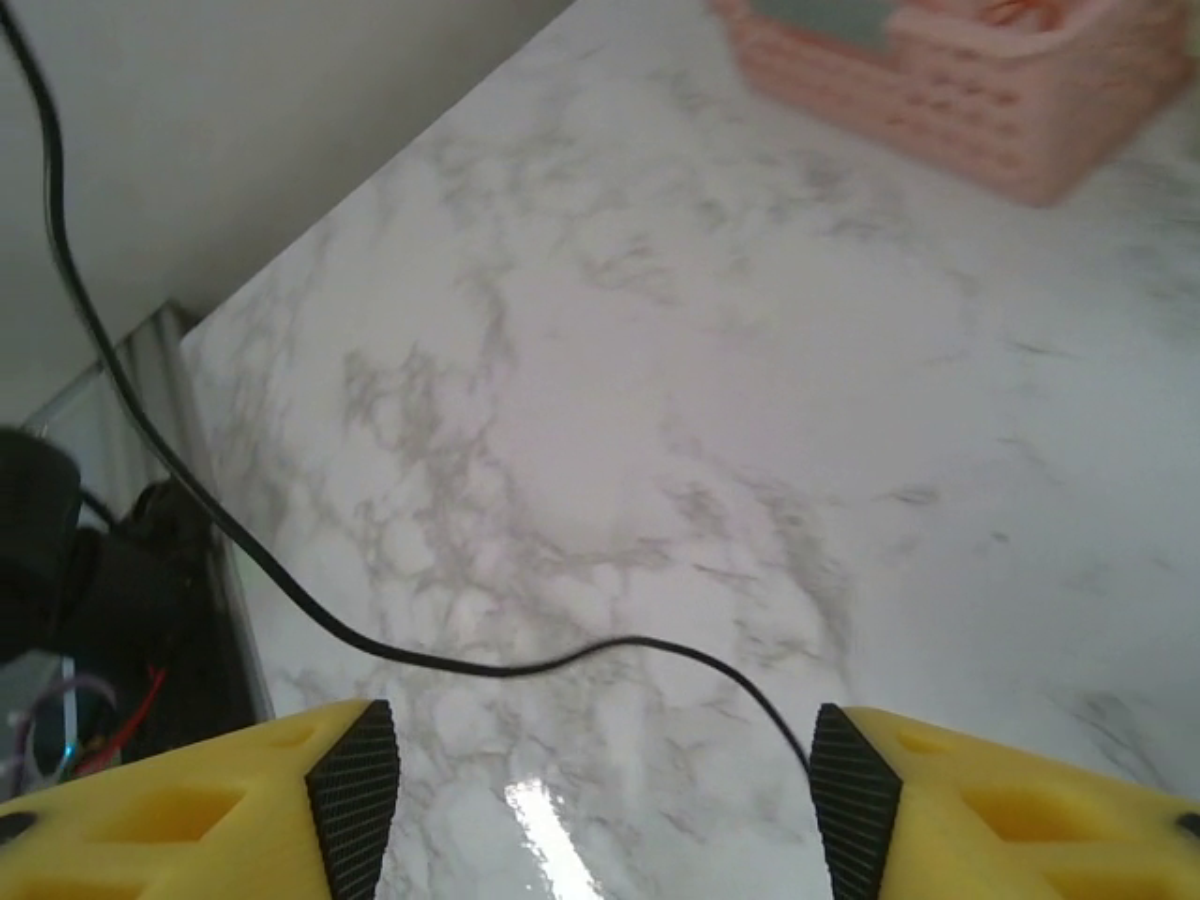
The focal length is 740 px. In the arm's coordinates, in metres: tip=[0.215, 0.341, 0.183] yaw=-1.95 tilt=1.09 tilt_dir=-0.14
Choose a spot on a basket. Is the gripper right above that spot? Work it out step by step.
Basket: at (1009, 107)
Spot straight below the gripper: (835, 858)
Offset right in the picture ≈ 0.109 m
Offset up in the picture ≈ 0.229 m
Picture right, in the arm's axes = (cos(yaw), sin(yaw)) = (cos(-1.95), sin(-1.95)) = (-0.370, -0.929)
Picture up, in the arm's axes = (-sin(yaw), cos(yaw)) = (0.929, -0.370)
Move = offset right × picture right + offset up × picture up = 0.109 × (-0.370, -0.929) + 0.229 × (0.929, -0.370) = (0.172, -0.186) m
New position = tip + move = (0.215, 0.341) + (0.172, -0.186) = (0.387, 0.155) m
Length of the move = √(0.172² + (-0.186)²) = 0.253 m
Lined up (within 0.02 m)? 0.253 ≥ 0.02, so no
